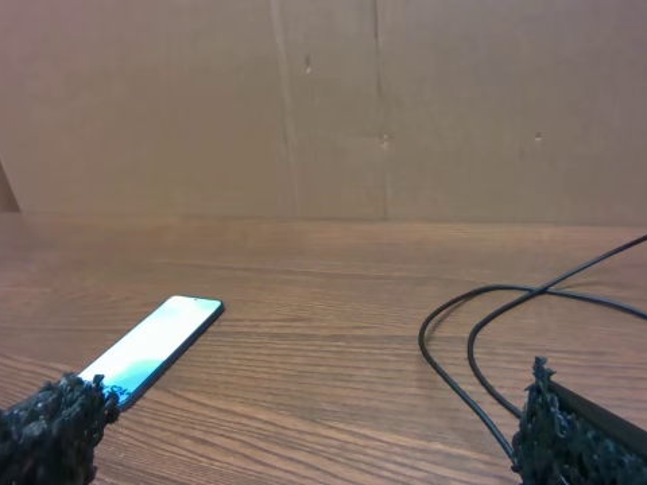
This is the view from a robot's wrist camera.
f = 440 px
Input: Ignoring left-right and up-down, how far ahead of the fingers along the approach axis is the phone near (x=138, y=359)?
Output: about 10.0 inches
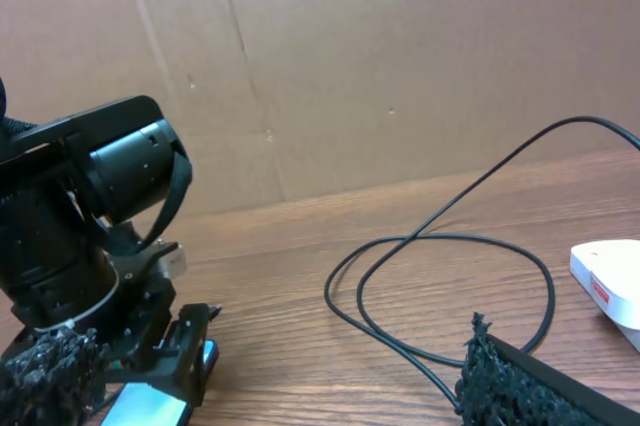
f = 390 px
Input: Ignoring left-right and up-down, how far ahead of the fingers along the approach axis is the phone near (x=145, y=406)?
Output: about 6.0 inches
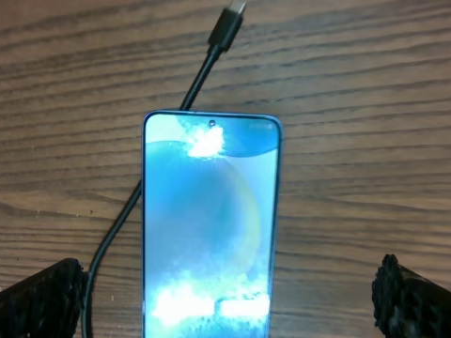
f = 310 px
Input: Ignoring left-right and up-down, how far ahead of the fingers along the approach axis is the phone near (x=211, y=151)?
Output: about 3.2 inches
